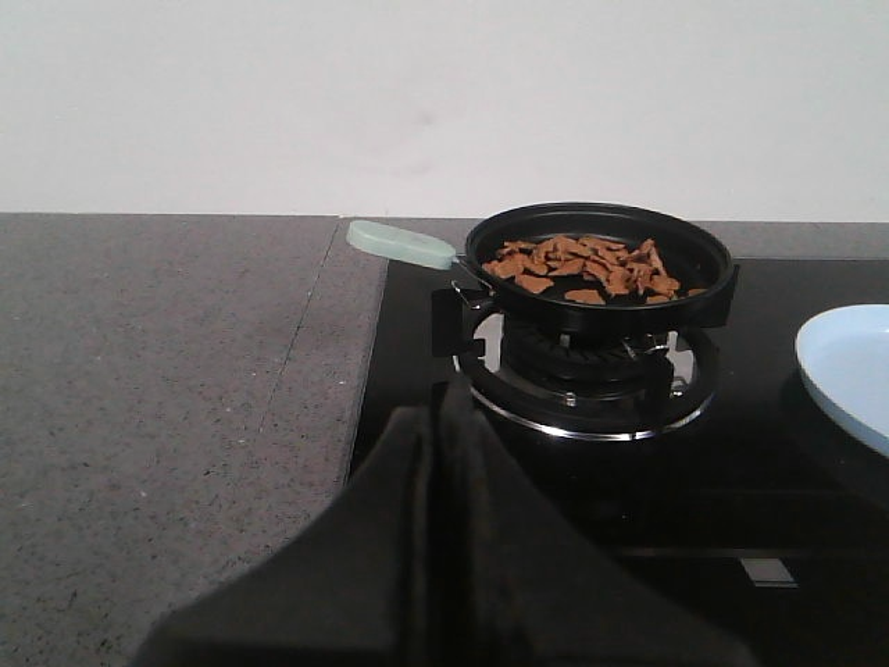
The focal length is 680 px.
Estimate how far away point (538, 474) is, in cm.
37.7
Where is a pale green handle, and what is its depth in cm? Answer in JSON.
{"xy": [371, 236], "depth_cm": 37.5}
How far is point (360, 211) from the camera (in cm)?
71.4
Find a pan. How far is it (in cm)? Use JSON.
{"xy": [696, 257], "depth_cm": 45.2}
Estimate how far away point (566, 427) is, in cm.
40.2
